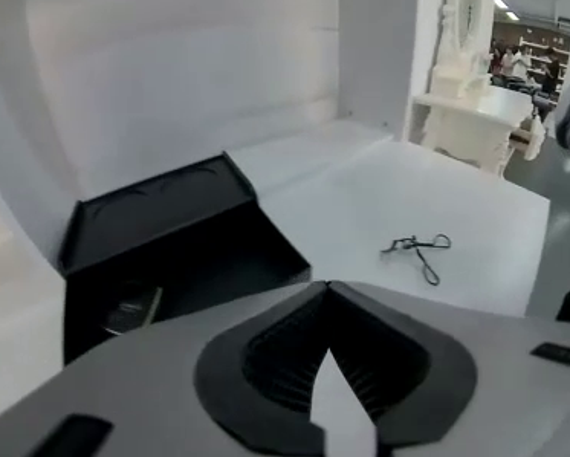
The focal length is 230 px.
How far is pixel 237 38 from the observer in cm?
37.8

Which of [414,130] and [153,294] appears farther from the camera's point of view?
[414,130]

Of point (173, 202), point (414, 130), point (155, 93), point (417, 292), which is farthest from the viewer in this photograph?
point (414, 130)

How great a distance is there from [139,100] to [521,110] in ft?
4.685

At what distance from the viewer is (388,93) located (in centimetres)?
45.1

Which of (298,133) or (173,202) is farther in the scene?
(298,133)

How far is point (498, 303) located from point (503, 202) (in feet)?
0.710

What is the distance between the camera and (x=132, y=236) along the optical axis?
0.822ft

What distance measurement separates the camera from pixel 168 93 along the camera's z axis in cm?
38.4

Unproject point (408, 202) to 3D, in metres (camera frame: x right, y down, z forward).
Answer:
(0.198, -0.035, 0.335)

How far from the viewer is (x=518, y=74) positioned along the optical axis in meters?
2.216

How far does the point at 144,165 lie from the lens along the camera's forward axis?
438 millimetres

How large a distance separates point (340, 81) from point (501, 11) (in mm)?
5118

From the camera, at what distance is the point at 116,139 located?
383 millimetres

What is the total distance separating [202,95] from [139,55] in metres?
0.144

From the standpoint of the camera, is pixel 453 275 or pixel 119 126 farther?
pixel 119 126

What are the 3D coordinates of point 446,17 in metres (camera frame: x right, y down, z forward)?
(0.710, -0.926, 0.583)

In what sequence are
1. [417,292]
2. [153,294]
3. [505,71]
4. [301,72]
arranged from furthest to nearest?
[505,71] → [301,72] → [153,294] → [417,292]

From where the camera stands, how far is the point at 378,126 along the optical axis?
529 millimetres

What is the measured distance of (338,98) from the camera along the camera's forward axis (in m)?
0.589

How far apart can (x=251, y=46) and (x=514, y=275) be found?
2.031 feet

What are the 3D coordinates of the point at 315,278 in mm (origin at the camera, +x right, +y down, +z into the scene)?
(34, 58, 266)

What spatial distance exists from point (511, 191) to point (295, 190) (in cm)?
41.3
